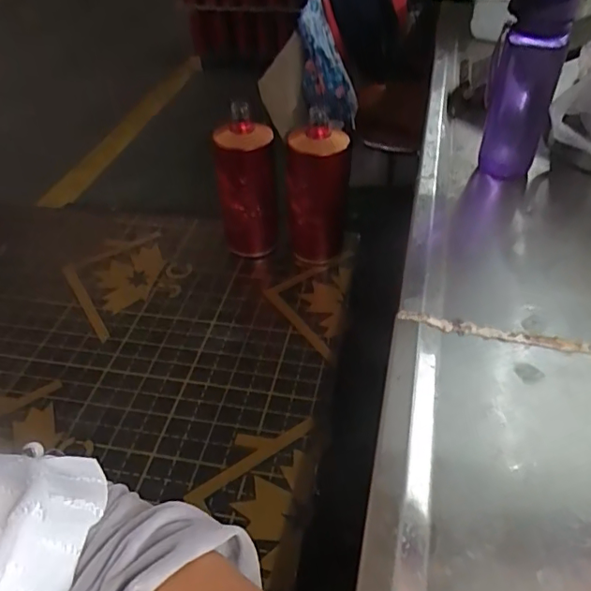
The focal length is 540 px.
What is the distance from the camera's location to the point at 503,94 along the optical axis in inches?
26.84

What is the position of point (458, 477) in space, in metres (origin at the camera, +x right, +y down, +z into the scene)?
(0.124, 0.138, 0.396)

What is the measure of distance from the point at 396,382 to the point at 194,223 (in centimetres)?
48.4

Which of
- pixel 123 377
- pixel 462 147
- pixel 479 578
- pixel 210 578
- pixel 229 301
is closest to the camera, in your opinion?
pixel 210 578

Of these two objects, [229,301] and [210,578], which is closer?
[210,578]

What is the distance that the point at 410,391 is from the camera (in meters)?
0.452

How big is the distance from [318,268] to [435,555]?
49.7 cm

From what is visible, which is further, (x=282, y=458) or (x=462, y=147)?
(x=462, y=147)

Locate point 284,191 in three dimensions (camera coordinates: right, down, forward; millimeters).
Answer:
(-16, -141, 750)

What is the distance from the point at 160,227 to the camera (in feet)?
2.867

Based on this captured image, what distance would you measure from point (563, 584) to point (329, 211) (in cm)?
54.5

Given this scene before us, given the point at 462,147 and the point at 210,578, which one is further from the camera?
the point at 462,147

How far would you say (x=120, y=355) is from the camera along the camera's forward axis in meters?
0.678

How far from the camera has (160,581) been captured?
243 mm

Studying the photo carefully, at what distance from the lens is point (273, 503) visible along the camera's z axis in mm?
513

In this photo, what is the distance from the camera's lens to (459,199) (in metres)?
0.735

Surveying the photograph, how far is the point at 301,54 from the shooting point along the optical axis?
1496mm

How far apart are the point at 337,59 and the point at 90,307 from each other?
3.248 ft

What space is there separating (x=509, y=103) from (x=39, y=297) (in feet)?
2.220

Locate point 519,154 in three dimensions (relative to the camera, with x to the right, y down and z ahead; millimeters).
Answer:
(296, -186, 729)

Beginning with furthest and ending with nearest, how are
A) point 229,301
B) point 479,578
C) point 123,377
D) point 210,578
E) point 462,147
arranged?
point 462,147
point 229,301
point 123,377
point 479,578
point 210,578

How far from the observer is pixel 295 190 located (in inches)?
29.34

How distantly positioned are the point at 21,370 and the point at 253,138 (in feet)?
1.392
